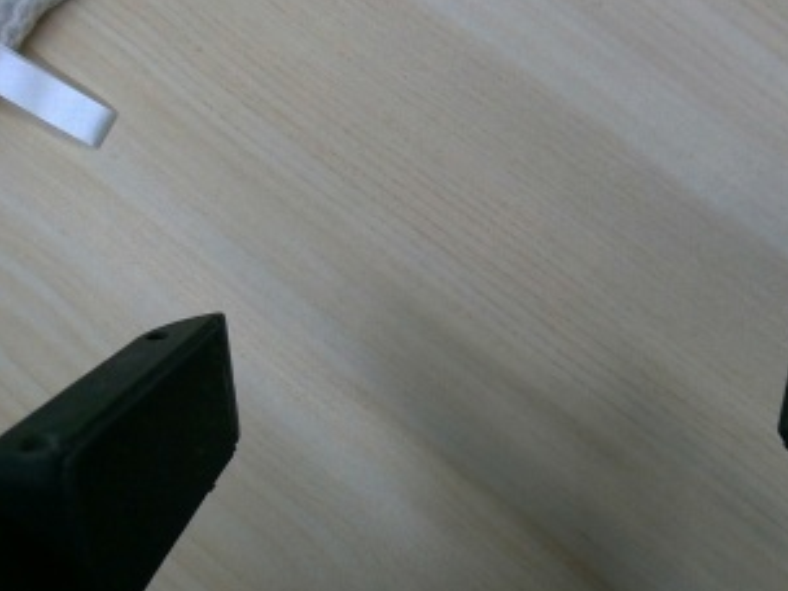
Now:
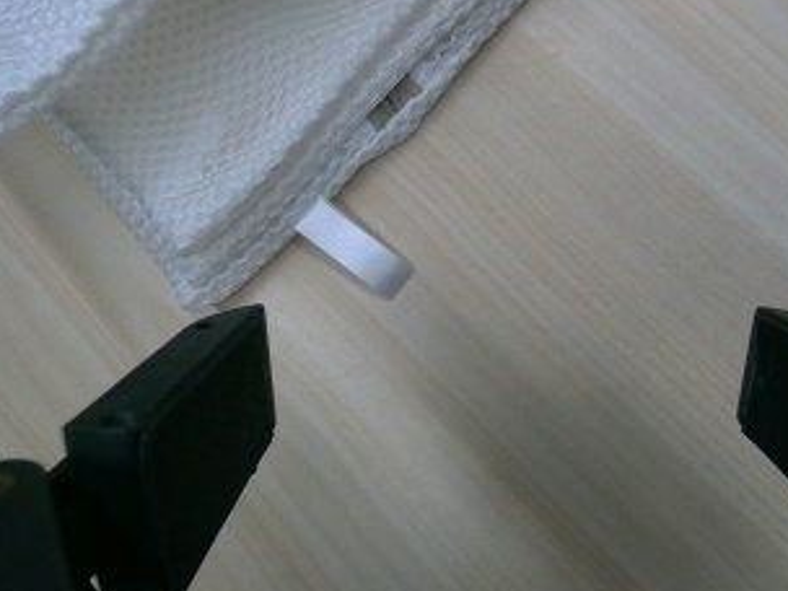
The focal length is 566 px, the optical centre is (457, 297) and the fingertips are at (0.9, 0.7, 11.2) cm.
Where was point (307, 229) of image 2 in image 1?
out of view
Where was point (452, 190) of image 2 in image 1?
[146, 26]
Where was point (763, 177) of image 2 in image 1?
out of view
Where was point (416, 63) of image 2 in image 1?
out of view
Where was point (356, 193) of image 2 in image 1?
[49, 42]
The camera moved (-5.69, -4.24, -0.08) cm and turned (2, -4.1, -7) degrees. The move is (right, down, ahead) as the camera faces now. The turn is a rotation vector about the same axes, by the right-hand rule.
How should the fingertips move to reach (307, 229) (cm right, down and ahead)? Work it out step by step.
Match in image 1: out of view, so can't triangulate
Depth ≈ 14.9 cm
Right of the camera = (x - centre x) · depth / focal length = (307 - 457) · 14.9 / 566 = -3.9 cm
Down from the camera = (y - centre y) · depth / focal length = (229 - 297) · 14.9 / 566 = -1.8 cm
Offset = (right, down, depth) - fingertips = (-3.9, -1.8, 14.9) - (0.9, 0.7, 11.2) = (-4.8, -2.5, 3.7) cm
Between the fingers? no
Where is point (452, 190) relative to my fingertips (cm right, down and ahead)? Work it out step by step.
Match in image 1: (146, 26)
Lens distortion: small
With the camera's turn undone = (146, 26) rotated by (-2, 4.1, 7) degrees = (233, 27)
Shift in x = 233 - 452 = -219 px
Pixels from centre = 233 - 457 = -224 px
Depth = (focal length · move right - pixels from centre · move ahead) / shift = (566 · (-5.69) - (-224) · (-0.08)) / (-219) = (-3220.54 - 17.92) / (-219) = -3238.46 / (-219) = 14.8 cm
Right of the camera = (x - centre x) · depth / focal length = (452 - 457) · 14.8 / 566 = -0.1 cm
Down from the camera = (y - centre y) · depth / focal length = (190 - 297) · 14.8 / 566 = -2.8 cm
Offset = (right, down, depth) - fingertips = (-0.1, -2.8, 14.8) - (0.9, 0.7, 11.2) = (-1.0, -3.5, 3.6) cm
Between the fingers? no
